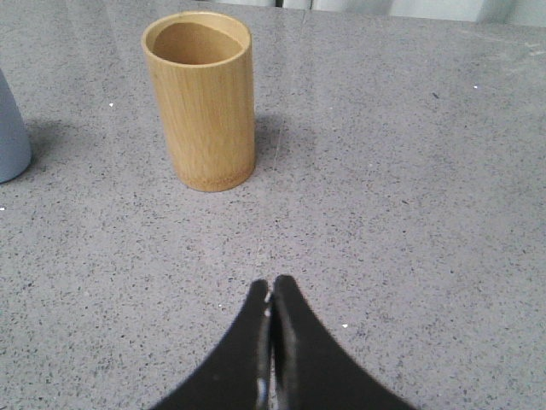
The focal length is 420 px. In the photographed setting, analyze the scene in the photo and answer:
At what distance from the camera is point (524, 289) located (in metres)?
0.32

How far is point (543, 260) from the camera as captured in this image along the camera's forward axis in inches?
13.31

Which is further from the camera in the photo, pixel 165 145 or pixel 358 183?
pixel 165 145

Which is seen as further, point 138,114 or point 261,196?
point 138,114

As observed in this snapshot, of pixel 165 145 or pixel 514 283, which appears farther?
pixel 165 145

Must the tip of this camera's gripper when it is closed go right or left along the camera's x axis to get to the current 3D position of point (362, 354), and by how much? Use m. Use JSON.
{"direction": "right", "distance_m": 0.059}

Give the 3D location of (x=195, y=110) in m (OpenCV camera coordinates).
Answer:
(-0.054, -0.061, 0.307)

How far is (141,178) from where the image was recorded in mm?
391

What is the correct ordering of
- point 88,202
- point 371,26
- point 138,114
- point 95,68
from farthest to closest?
point 371,26 > point 95,68 > point 138,114 > point 88,202

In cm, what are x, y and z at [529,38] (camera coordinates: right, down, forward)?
(35.1, -21.3, 57.4)

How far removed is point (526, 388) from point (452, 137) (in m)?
0.25

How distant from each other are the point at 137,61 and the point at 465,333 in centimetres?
45.7

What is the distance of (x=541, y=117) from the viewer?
1.509 feet

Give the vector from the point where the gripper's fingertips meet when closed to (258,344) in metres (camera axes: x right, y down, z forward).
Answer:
(-0.005, -0.003, -0.036)

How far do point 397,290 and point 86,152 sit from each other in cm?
31.3

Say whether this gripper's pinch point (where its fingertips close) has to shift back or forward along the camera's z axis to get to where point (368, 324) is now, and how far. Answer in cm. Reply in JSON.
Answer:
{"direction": "forward", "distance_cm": 18.4}

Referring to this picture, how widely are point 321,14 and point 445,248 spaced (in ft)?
1.34

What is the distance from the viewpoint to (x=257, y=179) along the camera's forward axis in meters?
0.39

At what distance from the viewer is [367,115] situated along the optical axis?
0.46m

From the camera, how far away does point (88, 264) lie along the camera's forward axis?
329mm

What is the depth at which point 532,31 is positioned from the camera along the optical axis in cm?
58.7

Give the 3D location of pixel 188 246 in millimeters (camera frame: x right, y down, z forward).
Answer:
(-66, 42, 342)

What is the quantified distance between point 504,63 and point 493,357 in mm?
394

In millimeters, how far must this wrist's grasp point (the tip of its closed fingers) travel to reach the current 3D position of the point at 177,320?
204

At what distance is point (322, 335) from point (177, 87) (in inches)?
9.69

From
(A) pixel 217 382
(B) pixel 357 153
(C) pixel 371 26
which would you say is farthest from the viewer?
(C) pixel 371 26

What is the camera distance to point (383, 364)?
0.28 metres
